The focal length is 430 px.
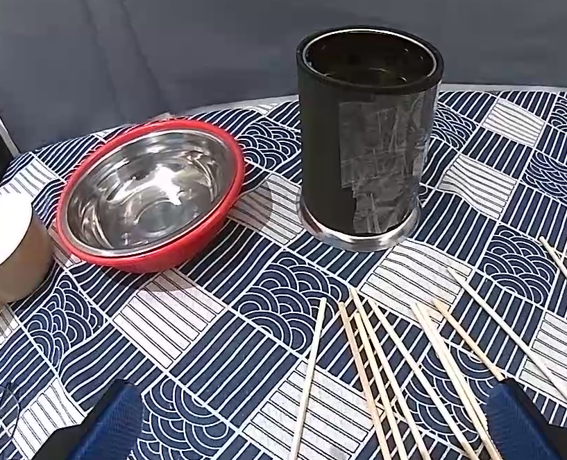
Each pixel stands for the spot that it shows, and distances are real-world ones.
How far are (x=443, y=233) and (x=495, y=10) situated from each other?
0.31 meters

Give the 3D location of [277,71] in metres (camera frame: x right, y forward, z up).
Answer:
(-0.010, 0.499, 0.196)

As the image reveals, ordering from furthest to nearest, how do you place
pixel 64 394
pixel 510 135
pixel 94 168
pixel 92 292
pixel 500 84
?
1. pixel 500 84
2. pixel 510 135
3. pixel 94 168
4. pixel 92 292
5. pixel 64 394

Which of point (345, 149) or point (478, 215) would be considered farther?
point (478, 215)

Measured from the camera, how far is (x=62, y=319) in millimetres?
345

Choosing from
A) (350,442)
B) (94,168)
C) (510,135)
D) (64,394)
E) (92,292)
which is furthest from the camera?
(510,135)

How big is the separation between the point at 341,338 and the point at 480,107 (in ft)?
1.23

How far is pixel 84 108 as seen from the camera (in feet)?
1.64

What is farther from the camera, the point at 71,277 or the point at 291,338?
the point at 71,277

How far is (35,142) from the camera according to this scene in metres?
0.52

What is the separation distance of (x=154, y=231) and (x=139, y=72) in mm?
220

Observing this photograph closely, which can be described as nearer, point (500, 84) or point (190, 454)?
point (190, 454)

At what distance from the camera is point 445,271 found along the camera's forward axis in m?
0.35

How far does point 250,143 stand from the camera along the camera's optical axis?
47.8cm

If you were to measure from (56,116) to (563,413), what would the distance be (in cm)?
64.5

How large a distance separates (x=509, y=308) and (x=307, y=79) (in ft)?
0.80

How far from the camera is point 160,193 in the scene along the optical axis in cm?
41.0

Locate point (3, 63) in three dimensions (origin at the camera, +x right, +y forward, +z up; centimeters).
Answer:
(-35.6, 42.5, 21.8)

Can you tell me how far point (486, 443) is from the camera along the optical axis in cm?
24.8

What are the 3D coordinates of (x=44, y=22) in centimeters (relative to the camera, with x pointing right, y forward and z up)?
(-28.1, 40.0, 24.7)

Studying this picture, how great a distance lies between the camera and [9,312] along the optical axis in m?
0.36

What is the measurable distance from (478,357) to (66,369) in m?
0.34

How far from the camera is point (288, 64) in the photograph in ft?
1.62
